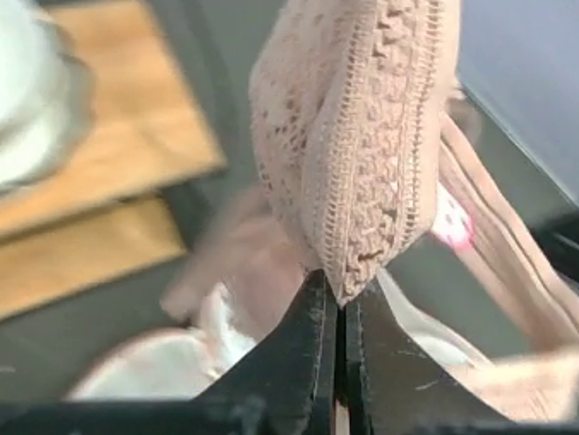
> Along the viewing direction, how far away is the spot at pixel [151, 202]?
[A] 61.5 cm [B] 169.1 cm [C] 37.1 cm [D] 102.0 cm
A
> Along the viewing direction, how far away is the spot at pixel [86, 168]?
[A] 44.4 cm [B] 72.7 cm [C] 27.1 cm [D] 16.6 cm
A
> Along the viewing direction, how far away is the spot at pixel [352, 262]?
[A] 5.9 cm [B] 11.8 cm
B
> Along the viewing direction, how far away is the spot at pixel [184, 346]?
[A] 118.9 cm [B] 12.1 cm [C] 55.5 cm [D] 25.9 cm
C
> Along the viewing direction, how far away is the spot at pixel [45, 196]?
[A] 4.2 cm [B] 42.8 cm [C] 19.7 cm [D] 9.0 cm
B
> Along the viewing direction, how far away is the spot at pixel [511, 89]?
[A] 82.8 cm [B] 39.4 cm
A
